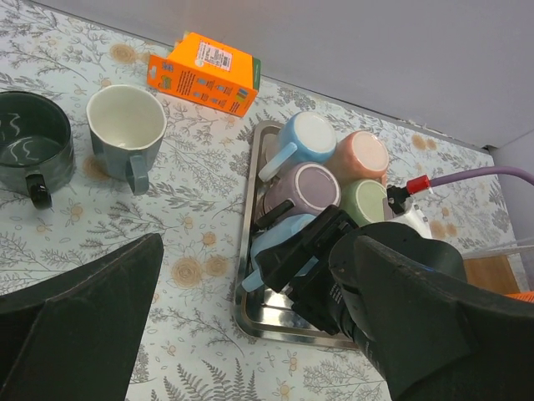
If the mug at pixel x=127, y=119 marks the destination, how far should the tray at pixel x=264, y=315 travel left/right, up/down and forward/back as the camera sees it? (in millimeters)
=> 166 mm to the left, 255 mm up and 53 mm back.
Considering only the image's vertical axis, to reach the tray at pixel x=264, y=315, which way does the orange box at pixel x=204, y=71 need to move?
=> Down.
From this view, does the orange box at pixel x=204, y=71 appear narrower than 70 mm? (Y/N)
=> N.
